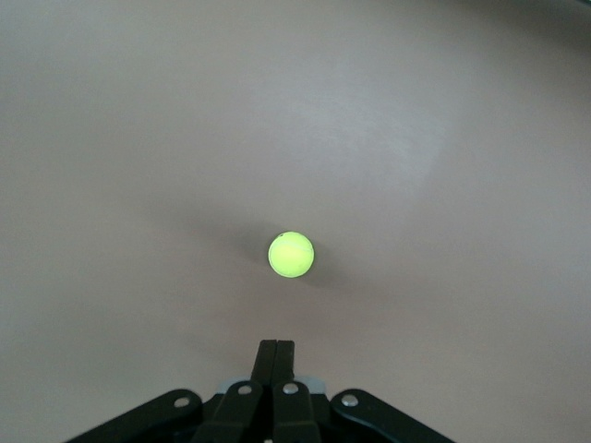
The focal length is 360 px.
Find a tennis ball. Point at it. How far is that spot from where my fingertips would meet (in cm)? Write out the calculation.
Where the fingertips would meet: pixel (275, 360), depth ≈ 16.4 cm
Tennis ball: pixel (290, 251), depth ≈ 49.9 cm
Ahead = object depth - fingertip depth = 49.9 - 16.4 = 33.5 cm
Right of the fingertips ≈ -0.1 cm
Down from the fingertips ≈ -2.6 cm
Distance = √(ahead² + right² + down²) = √(33.5² + (-0.1)² + (-2.6)²) = 33.6 cm
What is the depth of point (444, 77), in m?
0.49
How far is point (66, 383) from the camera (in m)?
0.57
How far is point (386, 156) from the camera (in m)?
0.50
